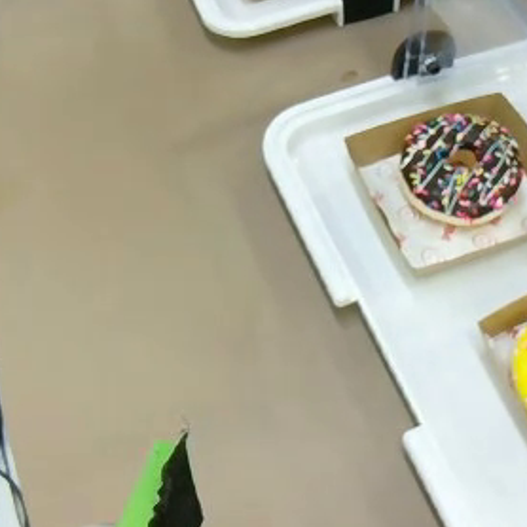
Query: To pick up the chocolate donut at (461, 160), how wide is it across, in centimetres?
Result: approximately 9.2 centimetres
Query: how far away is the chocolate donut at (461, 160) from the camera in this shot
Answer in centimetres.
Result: approximately 50.9 centimetres
